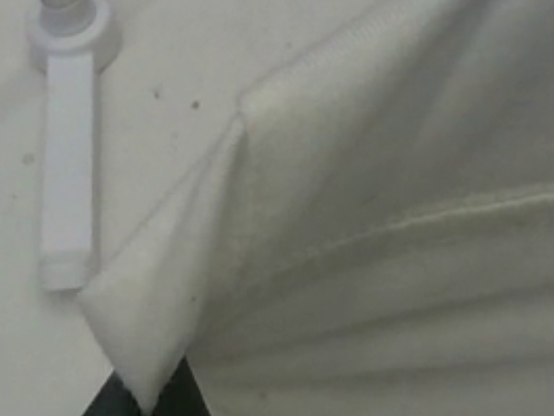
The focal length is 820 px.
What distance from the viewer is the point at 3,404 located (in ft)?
1.388

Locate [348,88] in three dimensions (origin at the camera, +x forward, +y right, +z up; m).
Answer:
(0.112, 0.009, 0.016)

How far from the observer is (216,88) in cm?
51.4

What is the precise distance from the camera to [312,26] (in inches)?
20.93

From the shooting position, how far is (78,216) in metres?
0.452

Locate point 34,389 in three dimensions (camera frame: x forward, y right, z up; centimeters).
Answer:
(42.6, -13.2, -9.9)

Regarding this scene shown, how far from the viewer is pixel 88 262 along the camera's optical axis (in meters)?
0.439

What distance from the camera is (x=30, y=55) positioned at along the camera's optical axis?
21.23 inches

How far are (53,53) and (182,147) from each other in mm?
103

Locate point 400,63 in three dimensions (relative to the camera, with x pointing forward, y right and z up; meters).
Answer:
(0.112, 0.016, 0.019)

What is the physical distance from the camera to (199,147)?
1.619ft

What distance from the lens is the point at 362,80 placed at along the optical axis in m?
0.112

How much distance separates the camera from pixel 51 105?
491 mm
